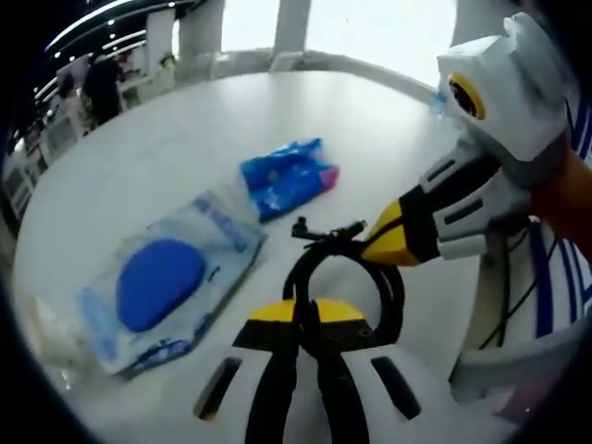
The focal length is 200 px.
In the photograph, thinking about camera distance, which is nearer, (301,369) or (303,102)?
(301,369)

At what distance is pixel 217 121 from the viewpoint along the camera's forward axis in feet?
1.23

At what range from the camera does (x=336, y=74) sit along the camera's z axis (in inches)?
48.79

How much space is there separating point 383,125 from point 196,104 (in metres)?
0.57

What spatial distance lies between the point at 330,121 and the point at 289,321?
45.2 centimetres

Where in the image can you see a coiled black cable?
(344,277)

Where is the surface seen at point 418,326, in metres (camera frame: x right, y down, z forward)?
(0.111, 0.106, 0.146)

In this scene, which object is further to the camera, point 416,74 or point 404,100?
point 416,74

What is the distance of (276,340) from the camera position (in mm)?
66

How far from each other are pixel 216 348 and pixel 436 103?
4.887ft

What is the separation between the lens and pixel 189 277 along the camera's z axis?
145 mm

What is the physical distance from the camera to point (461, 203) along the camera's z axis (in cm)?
8.9

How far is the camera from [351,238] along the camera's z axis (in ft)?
0.53

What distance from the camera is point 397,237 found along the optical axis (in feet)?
0.40

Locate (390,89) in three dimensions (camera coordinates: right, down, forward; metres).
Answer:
(0.704, -1.038, 1.237)

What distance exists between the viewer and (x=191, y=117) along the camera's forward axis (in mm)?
393

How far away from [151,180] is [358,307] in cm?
32.2

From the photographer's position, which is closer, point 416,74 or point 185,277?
point 185,277
